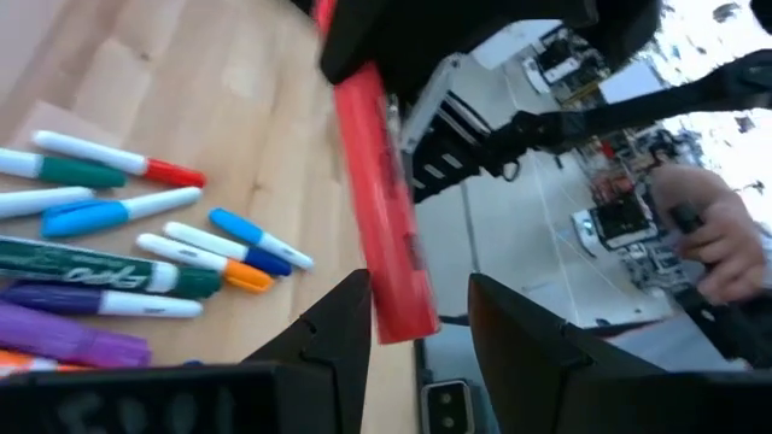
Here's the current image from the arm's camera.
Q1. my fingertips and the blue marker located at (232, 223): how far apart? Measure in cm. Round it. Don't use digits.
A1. Twenty centimetres

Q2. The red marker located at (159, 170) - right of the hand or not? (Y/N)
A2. N

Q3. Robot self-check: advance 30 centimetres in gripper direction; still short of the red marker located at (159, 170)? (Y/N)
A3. N

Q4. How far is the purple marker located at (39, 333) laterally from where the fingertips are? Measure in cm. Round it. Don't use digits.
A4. Left sixteen centimetres

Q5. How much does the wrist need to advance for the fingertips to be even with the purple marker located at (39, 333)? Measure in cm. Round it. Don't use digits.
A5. Four centimetres

